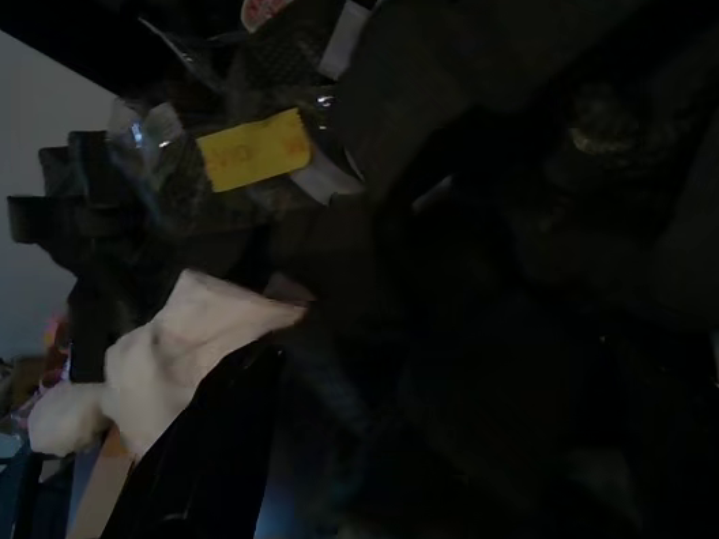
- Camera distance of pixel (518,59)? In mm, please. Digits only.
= 82
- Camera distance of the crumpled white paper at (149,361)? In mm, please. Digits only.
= 158
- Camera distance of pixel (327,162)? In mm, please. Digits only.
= 151
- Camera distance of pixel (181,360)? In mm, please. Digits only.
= 156
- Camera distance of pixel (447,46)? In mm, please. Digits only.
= 89
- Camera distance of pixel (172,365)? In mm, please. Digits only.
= 157
